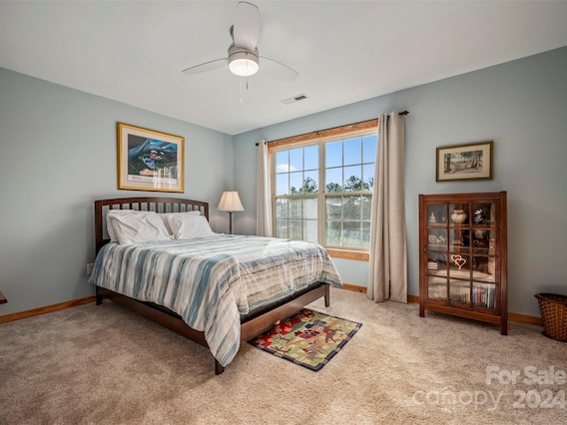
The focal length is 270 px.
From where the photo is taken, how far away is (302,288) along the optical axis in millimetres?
2761

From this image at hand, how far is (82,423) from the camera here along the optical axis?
4.54 feet

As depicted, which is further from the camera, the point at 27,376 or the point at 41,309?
the point at 41,309

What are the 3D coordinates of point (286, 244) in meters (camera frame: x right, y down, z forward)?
(0.03, 0.36, 2.91)

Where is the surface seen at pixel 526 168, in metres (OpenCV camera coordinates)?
(2.39, -0.44, 2.77)

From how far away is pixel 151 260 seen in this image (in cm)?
243

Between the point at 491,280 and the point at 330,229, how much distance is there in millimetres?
1981

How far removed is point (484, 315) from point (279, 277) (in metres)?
2.00

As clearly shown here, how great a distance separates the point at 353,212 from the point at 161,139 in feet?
10.2

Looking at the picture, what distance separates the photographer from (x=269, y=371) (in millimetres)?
1893

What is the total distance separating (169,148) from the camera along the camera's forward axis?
4.10 metres

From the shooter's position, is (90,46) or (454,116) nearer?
(90,46)

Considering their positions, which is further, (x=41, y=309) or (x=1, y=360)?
(x=41, y=309)

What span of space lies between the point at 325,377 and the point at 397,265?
6.39 feet

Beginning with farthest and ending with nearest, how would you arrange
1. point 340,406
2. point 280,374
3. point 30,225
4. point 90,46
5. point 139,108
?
point 139,108 > point 30,225 > point 90,46 > point 280,374 > point 340,406

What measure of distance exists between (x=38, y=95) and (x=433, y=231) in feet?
15.1

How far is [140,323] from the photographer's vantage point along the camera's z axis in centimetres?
267

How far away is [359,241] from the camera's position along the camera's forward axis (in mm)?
3852

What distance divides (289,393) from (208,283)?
89 centimetres

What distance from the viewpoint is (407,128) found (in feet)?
11.1

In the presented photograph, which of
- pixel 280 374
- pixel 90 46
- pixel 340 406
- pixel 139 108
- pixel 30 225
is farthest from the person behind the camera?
pixel 139 108

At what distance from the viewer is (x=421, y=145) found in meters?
3.31

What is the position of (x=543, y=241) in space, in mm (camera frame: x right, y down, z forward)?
(2498, 285, 2708)
